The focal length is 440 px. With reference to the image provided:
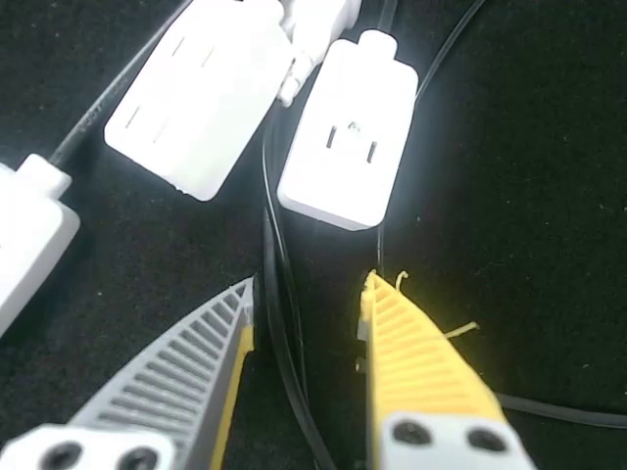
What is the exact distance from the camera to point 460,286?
0.494ft

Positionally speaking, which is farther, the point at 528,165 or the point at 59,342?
the point at 528,165

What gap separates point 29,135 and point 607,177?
0.636 ft

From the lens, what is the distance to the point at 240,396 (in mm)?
138

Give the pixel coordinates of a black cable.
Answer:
(277,323)

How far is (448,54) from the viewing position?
15.4 cm

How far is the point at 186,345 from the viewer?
99 mm

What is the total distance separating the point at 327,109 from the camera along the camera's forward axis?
0.126 meters

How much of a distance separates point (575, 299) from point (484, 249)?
38mm

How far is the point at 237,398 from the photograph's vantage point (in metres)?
0.138

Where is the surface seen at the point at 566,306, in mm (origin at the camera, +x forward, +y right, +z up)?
(156, 92, -27)

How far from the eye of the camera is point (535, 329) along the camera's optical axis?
6.06 inches

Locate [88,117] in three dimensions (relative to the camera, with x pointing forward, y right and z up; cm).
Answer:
(13.3, -6.4, 3.3)

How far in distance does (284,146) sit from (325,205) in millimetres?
27

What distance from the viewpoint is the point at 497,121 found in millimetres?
156

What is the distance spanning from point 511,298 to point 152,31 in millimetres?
146

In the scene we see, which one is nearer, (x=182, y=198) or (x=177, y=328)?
(x=177, y=328)

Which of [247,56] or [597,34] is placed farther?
[597,34]
